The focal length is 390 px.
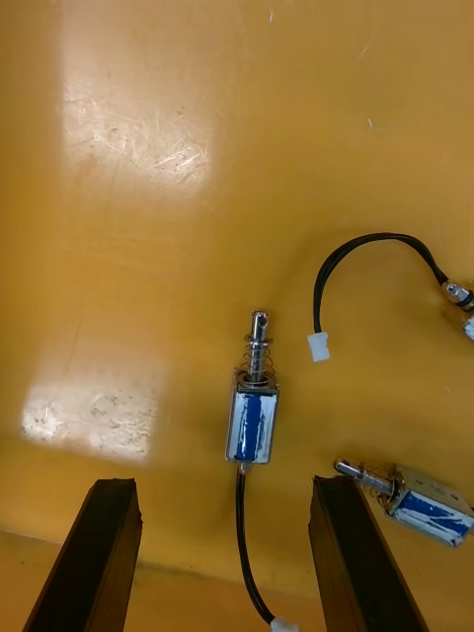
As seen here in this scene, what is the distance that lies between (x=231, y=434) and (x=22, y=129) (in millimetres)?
116

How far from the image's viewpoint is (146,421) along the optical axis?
14.6cm

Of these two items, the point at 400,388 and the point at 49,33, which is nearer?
the point at 49,33

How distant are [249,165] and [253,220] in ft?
0.054

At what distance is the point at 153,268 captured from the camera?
127 mm

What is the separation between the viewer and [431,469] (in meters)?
0.150

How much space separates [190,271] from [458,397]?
106mm

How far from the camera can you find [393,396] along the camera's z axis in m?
0.140

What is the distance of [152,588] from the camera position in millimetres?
164

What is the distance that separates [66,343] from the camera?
5.39 inches

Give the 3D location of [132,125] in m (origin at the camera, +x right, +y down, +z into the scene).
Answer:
(-0.028, -0.053, 0.114)

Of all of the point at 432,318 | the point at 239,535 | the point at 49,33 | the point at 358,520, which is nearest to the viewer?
the point at 358,520

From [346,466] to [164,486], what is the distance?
72 mm

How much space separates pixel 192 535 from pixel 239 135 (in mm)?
158

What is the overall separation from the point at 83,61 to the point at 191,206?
0.050 m

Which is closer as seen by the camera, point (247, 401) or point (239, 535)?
point (247, 401)

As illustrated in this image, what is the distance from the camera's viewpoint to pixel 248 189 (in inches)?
4.68

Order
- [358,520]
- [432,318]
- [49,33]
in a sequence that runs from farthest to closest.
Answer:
1. [432,318]
2. [49,33]
3. [358,520]

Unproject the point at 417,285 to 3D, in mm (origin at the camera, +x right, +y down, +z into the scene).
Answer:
(62, -7, 127)

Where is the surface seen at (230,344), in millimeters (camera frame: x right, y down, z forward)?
(1, 13, 135)

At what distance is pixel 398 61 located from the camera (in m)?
0.107

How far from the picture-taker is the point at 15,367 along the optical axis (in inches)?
5.53
